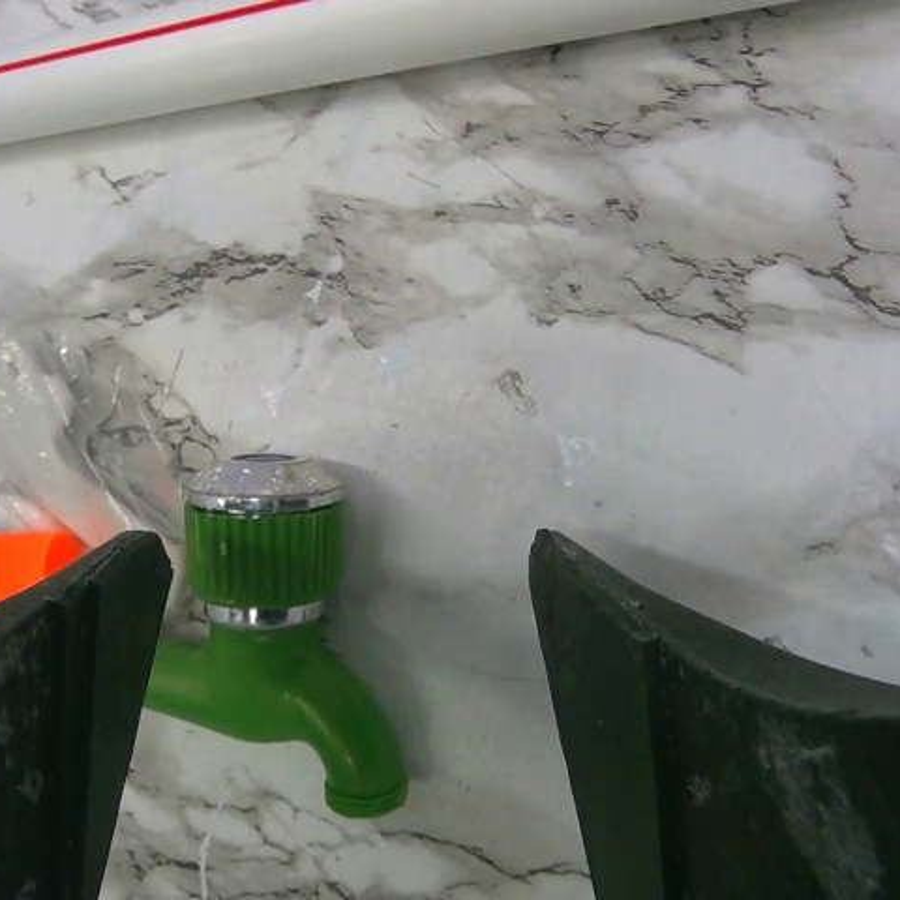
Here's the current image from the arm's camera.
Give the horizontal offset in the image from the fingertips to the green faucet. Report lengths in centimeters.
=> 1.9 centimeters to the left.
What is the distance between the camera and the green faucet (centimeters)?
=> Approximately 17.1 centimeters.
